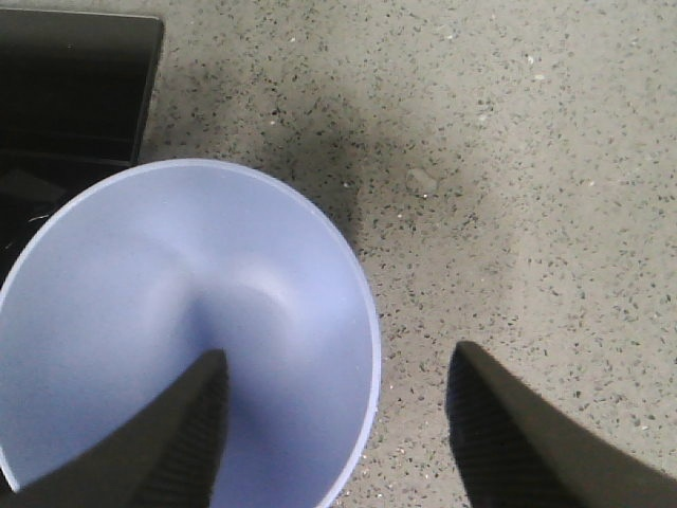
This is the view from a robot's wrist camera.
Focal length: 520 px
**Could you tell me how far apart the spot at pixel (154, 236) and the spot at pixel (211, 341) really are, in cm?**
Approximately 5.8 cm.

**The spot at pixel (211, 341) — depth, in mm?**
Approximately 253 mm.

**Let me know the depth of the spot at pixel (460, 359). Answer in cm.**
Approximately 10.5 cm.

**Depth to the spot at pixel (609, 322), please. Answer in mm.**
Approximately 246 mm.

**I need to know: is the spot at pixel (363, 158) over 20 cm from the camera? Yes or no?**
Yes.

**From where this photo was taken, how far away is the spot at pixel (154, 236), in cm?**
Approximately 23.6 cm.

